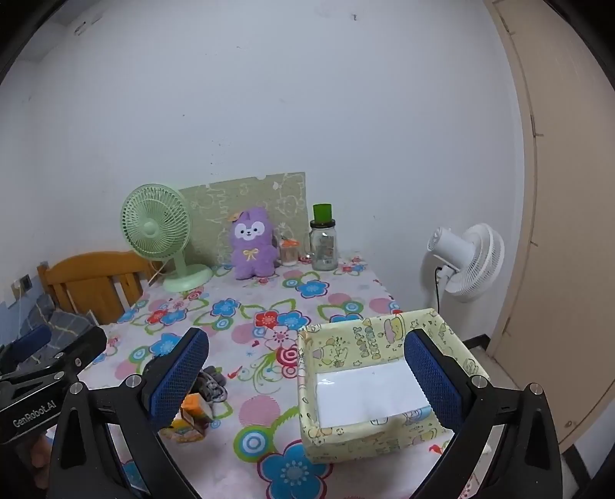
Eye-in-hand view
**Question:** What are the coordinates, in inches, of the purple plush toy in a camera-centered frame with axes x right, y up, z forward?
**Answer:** (-5.9, 0.6, 26.0)

